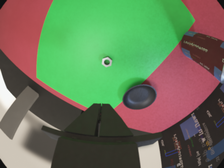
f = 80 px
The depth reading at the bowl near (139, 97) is 8.7 inches.
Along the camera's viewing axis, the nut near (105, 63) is 6.7 inches out.
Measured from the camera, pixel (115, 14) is 4.5 inches away.
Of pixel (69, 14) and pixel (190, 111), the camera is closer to pixel (69, 14).
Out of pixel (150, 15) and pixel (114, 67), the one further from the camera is pixel (114, 67).
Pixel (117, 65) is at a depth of 6.9 inches.
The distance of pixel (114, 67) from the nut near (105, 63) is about 0.9 inches.
